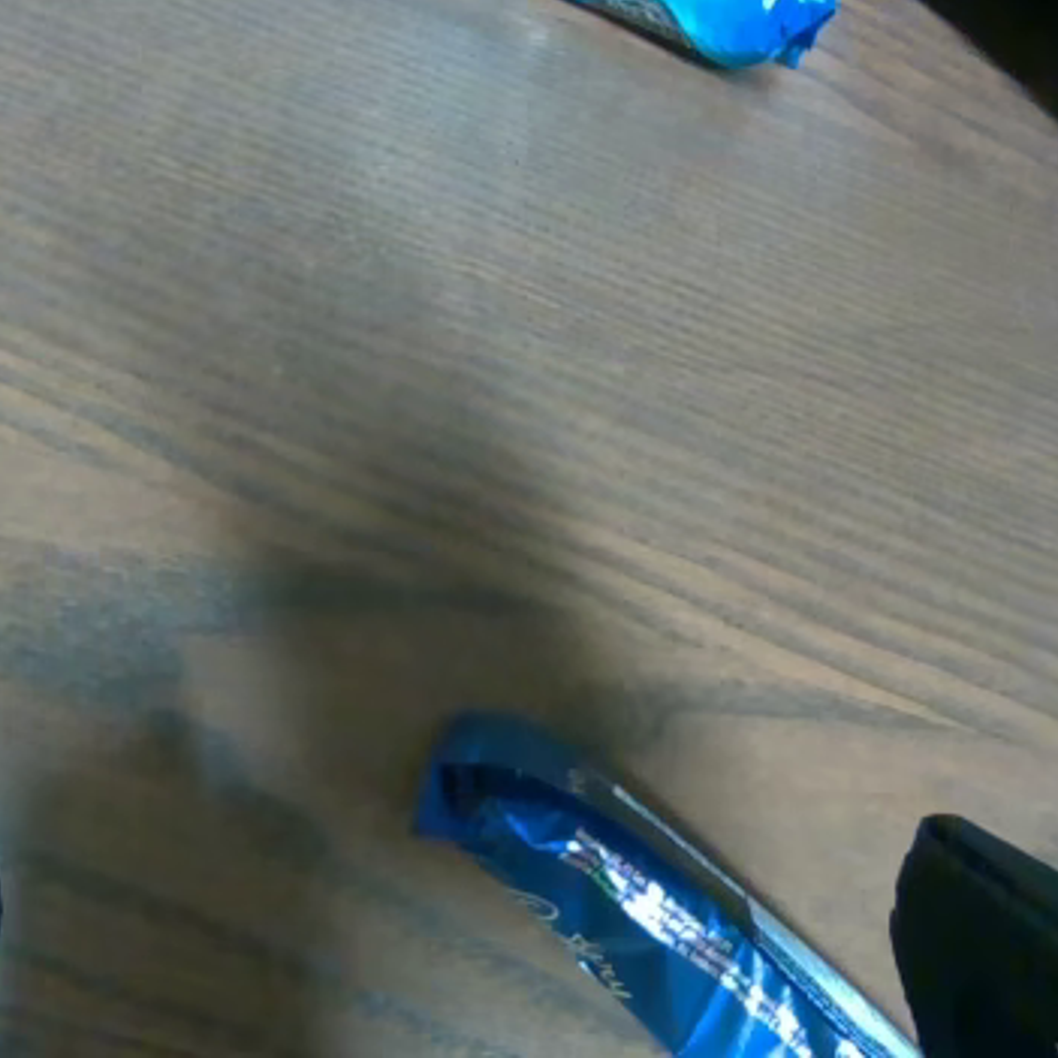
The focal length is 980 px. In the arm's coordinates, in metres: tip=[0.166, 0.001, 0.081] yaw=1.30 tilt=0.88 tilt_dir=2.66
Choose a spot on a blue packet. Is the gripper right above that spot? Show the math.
Blue packet: pixel (673, 911)
Going straight down, the gripper lands at: (306, 893)
Error right in the image: about 0.062 m
Error up in the image: about -0.003 m
Image right, in the arm's axes = (cos(yaw), sin(yaw)) = (cos(1.30), sin(1.30)) = (0.267, 0.964)
Image up, in the arm's axes = (-sin(yaw), cos(yaw)) = (-0.964, 0.267)
Move = error right * image right + error up * image up = 0.062 * (0.267, 0.964) + (-0.003) * (-0.964, 0.267) = (0.019, 0.059) m
Target = tip + move = (0.166, 0.001) + (0.019, 0.059) = (0.185, 0.060) m
Distance to move = sqrt(0.019^2 + 0.059^2) = 0.062 m
Lined up (within 0.02 m)? 0.062 >= 0.02, so no
